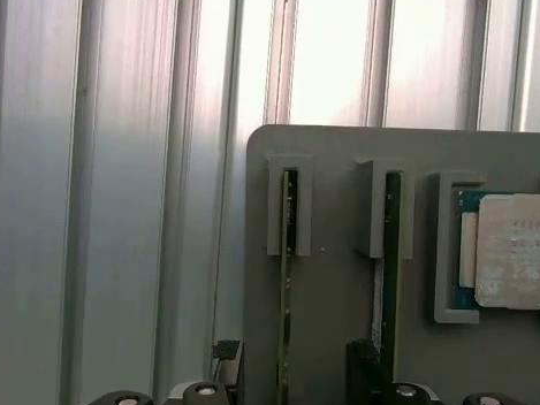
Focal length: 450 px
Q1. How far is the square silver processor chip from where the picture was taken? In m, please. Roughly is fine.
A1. 0.17 metres.

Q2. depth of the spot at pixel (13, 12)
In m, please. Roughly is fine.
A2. 0.19 metres.

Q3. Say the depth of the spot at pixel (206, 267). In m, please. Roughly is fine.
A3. 0.19 metres.

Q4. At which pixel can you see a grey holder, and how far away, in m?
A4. (335, 162), 0.18 metres

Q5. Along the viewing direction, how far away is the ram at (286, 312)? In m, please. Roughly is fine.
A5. 0.17 metres.

